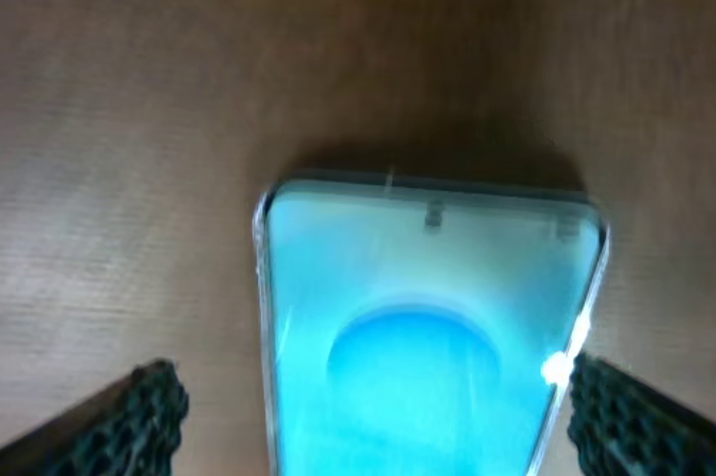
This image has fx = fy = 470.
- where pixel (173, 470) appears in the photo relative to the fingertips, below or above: below
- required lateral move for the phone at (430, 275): right
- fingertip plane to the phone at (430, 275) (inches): 0.5
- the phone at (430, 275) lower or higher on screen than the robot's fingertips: higher
